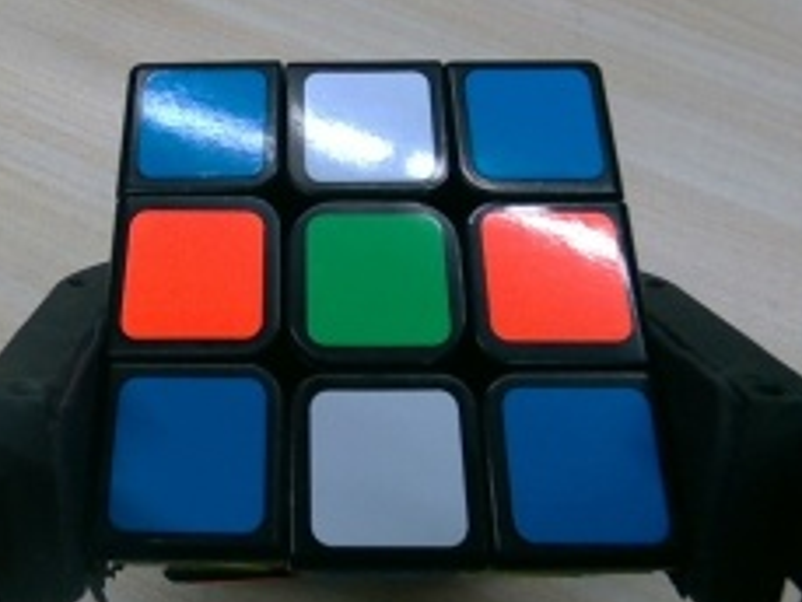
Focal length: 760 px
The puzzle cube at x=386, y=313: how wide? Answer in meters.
I'd say 0.058 meters.
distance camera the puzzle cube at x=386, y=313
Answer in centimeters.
The camera is 8.4 centimeters from the puzzle cube at x=386, y=313.
